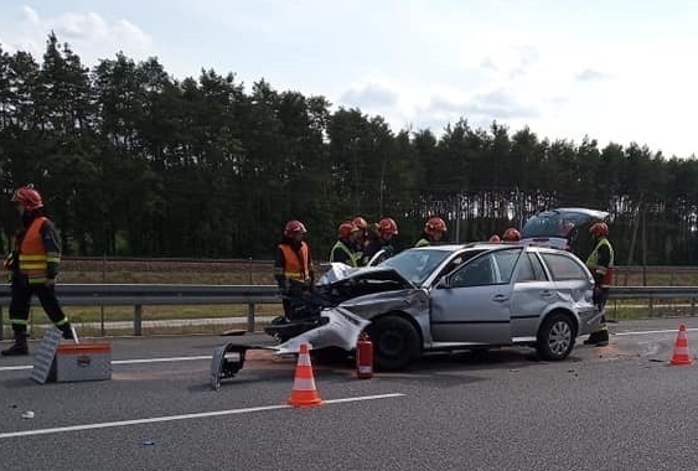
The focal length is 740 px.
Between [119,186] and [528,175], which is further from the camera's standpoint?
[528,175]

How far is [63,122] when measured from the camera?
52.1 m

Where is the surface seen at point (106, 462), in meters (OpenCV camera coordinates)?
(-1.63, 1.52, 4.96)

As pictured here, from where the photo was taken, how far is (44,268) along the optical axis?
9268 mm

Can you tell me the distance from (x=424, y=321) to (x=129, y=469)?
4976 mm

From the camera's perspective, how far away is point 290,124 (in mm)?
60522

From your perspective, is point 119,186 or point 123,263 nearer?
point 123,263

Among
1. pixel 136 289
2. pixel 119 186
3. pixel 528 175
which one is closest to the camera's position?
pixel 136 289

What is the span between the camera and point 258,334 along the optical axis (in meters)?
13.1

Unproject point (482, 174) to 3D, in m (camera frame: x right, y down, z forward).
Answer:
(12.64, -5.78, 70.35)

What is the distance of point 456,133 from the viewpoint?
70.8 metres

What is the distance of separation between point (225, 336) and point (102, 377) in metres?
4.34

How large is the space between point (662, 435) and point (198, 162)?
5288 cm

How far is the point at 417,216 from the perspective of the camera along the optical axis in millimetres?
65532

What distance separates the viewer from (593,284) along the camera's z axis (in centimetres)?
1099

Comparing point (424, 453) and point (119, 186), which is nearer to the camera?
point (424, 453)

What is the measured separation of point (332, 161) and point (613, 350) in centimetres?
5231

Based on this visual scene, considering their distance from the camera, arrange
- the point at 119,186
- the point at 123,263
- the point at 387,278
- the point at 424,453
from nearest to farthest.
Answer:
the point at 424,453 < the point at 387,278 < the point at 123,263 < the point at 119,186

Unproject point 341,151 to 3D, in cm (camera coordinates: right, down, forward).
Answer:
(-63, -713, 6376)

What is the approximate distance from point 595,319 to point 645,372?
5.58 feet

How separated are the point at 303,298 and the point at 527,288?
305cm

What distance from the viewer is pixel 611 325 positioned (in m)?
15.9

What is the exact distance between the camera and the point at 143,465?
16.2ft
